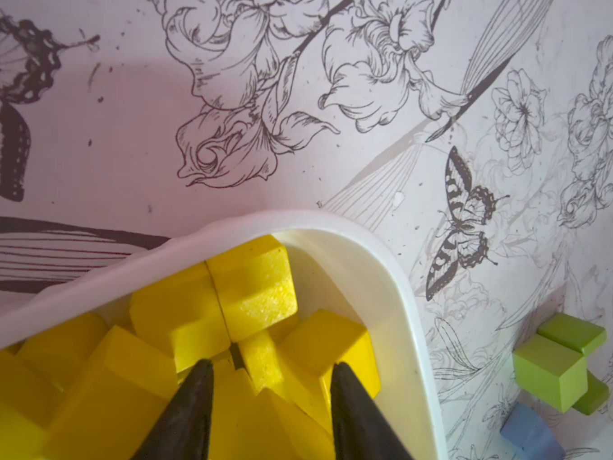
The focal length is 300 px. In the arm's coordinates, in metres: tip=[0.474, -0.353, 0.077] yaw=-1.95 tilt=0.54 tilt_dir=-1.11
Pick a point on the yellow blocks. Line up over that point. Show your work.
Yellow blocks: pixel (254, 288)
Spot straight below the gripper: (251, 342)
Error right in the image ≈ 0.000 m
Error up in the image ≈ 0.021 m
Image right, in the arm's axes = (cos(yaw), sin(yaw)) = (cos(-1.95), sin(-1.95)) = (-0.370, -0.929)
Image up, in the arm's axes = (-sin(yaw), cos(yaw)) = (0.929, -0.370)
Move = error right × image right + error up × image up = 0.000 × (-0.370, -0.929) + 0.021 × (0.929, -0.370) = (0.020, -0.008) m
New position = tip + move = (0.474, -0.353) + (0.020, -0.008) = (0.494, -0.361) m
Length of the move = √(0.020² + (-0.008)²) = 0.022 m
Lined up before the move (within 0.02 m)? 0.022 ≥ 0.02, so no
